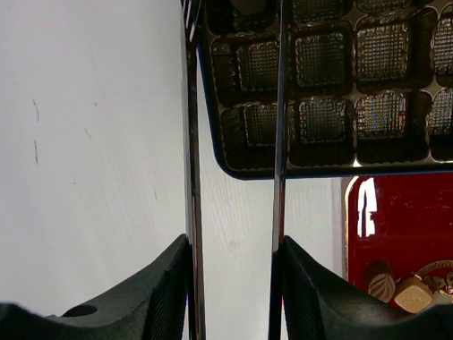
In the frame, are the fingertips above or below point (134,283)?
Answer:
above
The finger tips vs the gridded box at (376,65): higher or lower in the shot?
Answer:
lower
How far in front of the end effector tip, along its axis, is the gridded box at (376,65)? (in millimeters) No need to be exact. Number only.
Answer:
142
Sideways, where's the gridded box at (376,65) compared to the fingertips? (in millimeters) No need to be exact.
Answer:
96 right
